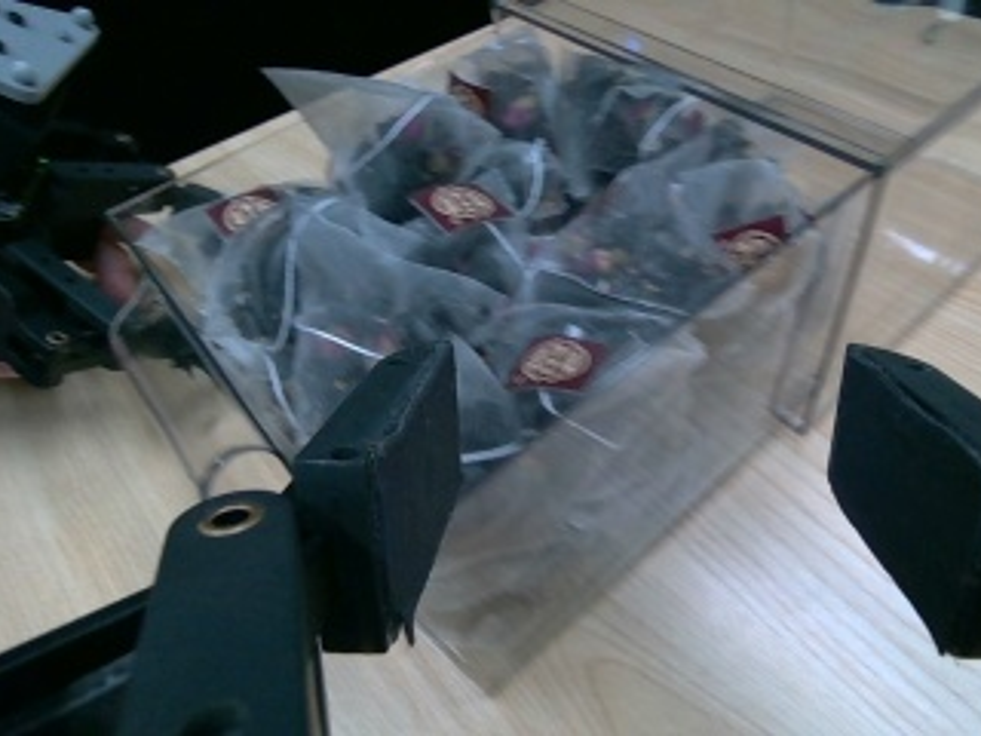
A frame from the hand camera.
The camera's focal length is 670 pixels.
The breadth of the small dark red tag located at (x=562, y=360) is about 0.7 in.
When the box located at (x=908, y=102) and the small dark red tag located at (x=562, y=360) are compared by distance to the camera, the closer is the small dark red tag.
